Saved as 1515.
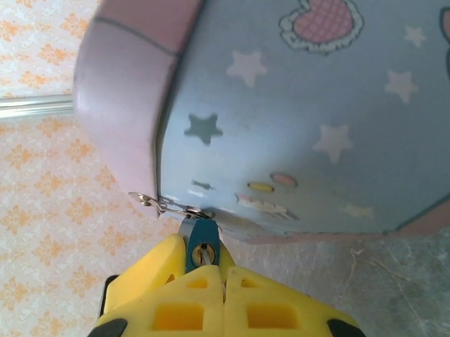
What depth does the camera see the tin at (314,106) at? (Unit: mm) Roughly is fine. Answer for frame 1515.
66
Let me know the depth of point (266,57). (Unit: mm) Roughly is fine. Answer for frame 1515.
67
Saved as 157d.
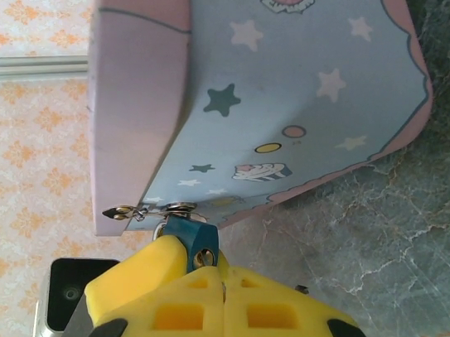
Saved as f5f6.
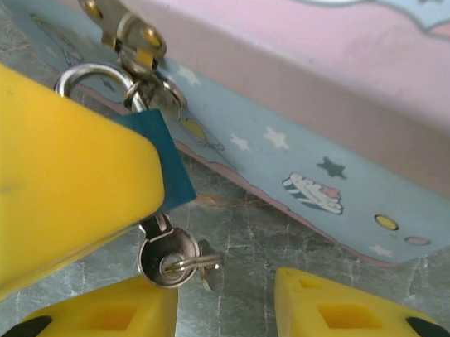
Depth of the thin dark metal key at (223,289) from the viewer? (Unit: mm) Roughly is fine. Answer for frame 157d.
77
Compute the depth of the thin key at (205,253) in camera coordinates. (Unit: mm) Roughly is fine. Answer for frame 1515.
105
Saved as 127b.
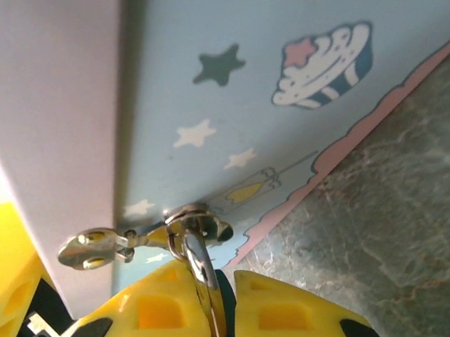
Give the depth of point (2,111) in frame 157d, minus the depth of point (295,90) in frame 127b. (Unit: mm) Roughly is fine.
609
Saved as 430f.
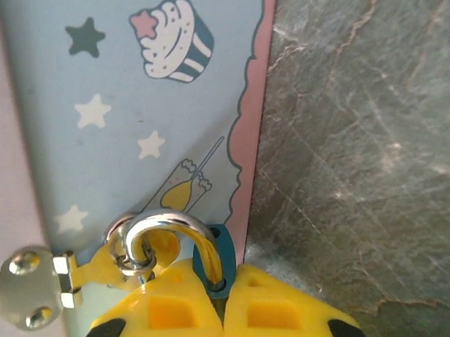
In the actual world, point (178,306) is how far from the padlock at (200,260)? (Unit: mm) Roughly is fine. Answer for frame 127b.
11
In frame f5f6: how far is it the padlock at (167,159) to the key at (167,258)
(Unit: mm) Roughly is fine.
23
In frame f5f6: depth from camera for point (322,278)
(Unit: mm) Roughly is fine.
82
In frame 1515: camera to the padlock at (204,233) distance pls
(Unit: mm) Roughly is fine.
106
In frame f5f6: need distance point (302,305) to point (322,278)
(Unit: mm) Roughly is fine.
15
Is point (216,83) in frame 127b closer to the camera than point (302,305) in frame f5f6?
yep
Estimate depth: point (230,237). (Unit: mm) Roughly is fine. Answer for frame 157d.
272
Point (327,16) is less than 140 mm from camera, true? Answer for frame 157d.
yep
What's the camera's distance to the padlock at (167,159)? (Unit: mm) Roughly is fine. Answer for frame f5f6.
75
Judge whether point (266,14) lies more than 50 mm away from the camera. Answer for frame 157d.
yep
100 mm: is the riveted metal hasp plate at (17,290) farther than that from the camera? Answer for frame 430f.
nope
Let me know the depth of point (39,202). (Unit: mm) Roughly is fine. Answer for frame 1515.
681
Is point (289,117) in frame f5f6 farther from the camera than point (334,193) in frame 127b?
nope
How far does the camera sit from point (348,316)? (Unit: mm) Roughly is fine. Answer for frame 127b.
65
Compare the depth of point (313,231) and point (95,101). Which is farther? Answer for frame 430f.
point (313,231)
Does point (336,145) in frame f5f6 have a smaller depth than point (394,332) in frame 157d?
yep
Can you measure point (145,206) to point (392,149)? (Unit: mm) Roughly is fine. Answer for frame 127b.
57
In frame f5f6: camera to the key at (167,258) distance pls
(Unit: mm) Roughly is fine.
77
